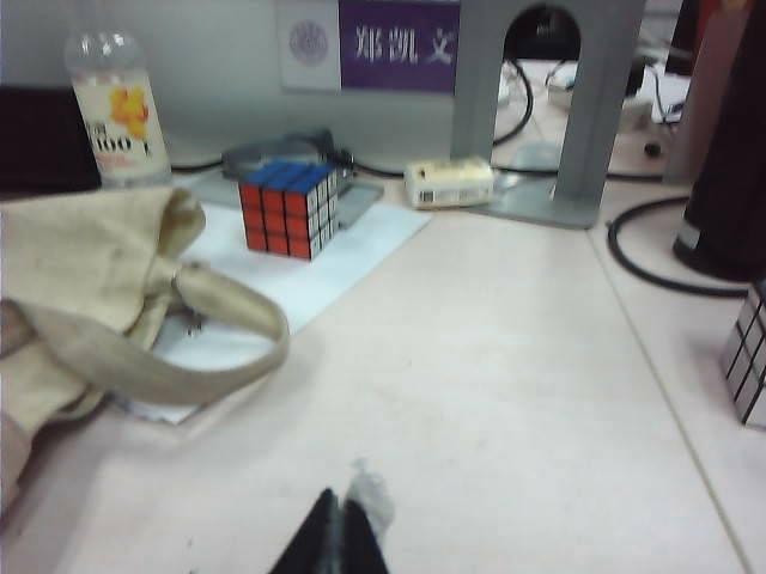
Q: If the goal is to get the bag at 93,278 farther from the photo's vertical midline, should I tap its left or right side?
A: right
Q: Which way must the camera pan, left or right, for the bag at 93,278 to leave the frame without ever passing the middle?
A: right
